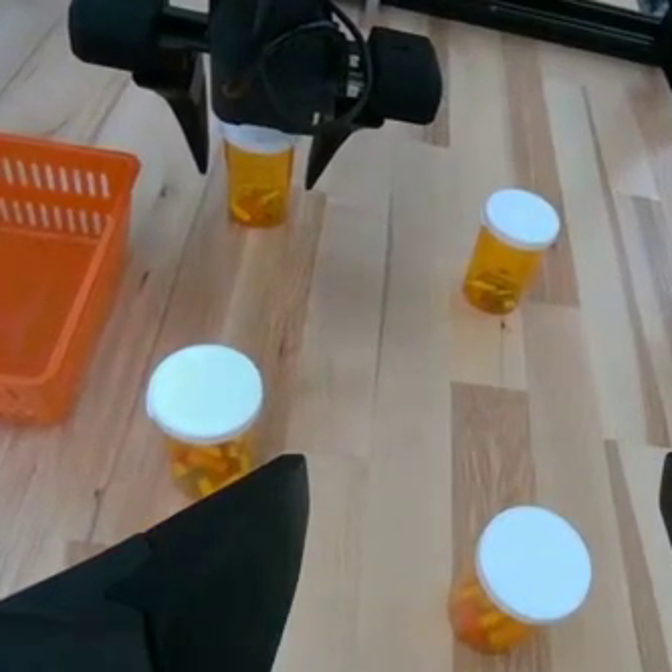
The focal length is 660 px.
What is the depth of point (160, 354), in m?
0.346
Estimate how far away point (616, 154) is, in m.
0.562
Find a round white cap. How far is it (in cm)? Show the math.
Location: (519, 214)
Endpoints: (485, 207), (557, 231)
Size in the image = sqrt((557 - 485)^2 + (231 - 207)^2) = 76 px
Actual size ≈ 4.4 cm
Depth = focal length * actual size / size in the image = 660 * 4.4 / 76 = 38.2 cm
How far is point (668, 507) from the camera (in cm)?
10.5
